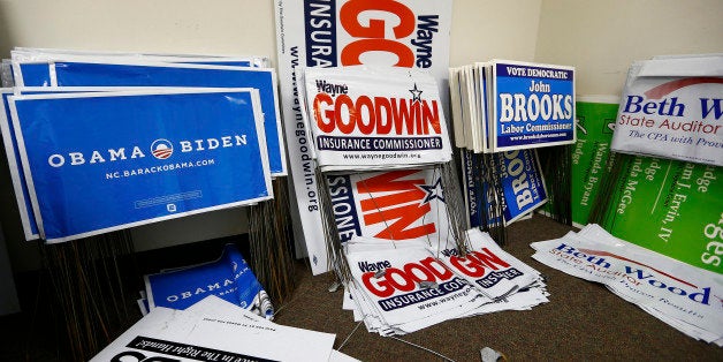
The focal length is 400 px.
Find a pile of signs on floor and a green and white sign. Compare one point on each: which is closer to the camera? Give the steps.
Pile of signs on floor: pixel (434, 281), depth ≈ 174.3 cm
Green and white sign: pixel (591, 151), depth ≈ 226.3 cm
Compare the depths: 174.3 < 226.3
Closer to the camera: pile of signs on floor
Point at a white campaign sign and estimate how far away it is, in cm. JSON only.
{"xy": [375, 119], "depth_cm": 178.1}
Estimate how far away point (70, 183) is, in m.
1.26
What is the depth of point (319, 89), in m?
1.66
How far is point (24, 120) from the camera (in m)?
1.20
